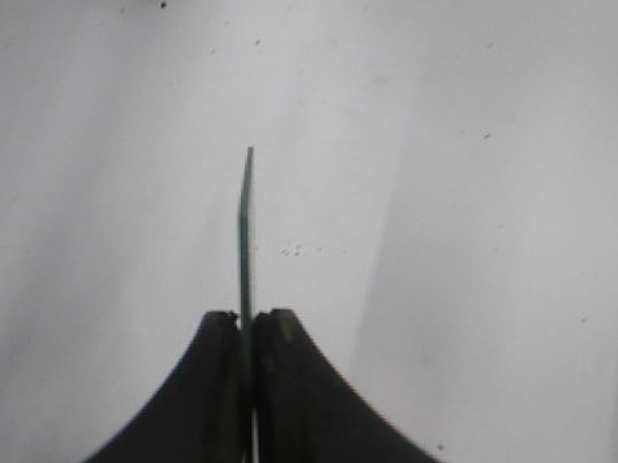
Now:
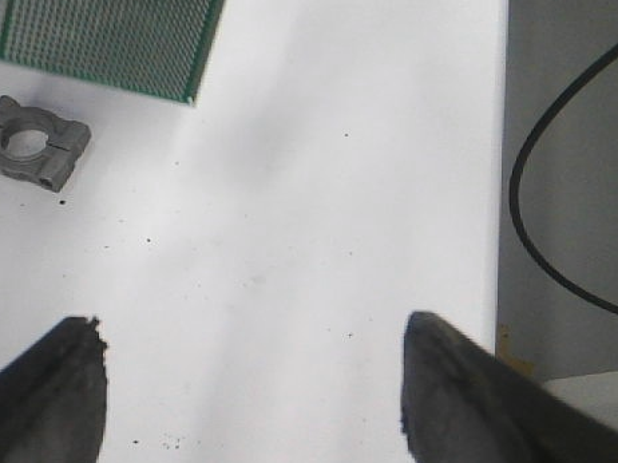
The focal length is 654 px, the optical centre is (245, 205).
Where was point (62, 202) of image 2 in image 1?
[163, 5]
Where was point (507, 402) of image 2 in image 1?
on the gripper
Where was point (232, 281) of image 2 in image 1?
[351, 84]
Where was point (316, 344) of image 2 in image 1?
[447, 149]
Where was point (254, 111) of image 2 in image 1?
out of view
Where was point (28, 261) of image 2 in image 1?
[133, 69]
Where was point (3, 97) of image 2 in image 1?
out of view
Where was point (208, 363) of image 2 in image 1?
[326, 170]
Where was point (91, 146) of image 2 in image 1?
out of view
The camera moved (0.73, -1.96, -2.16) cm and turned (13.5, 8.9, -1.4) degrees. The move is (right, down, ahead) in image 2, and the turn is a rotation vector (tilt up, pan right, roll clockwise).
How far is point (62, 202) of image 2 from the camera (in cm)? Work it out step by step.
Same point in image 1: (163, 5)
Lens distortion: small
Without the rotation = (163, 5) rotated by (-13.5, -8.9, 1.4) degrees = (65, 159)
Parallax in y = 159 - 202 = -43 px
Pixels from centre = 159 - 205 = -46 px
Depth = (focal length * move down - pixels from centre * move ahead) / parallax = (654 * (-1.96) - (-46) * (-2.16)) / (-43) = (-1281.84 - 99.36) / (-43) = -1381.2 / (-43) = 32.1 cm
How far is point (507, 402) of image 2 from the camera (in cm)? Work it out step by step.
Same point in image 1: it moves with the camera, so can't triangulate
Estimated depth: about 8.4 cm
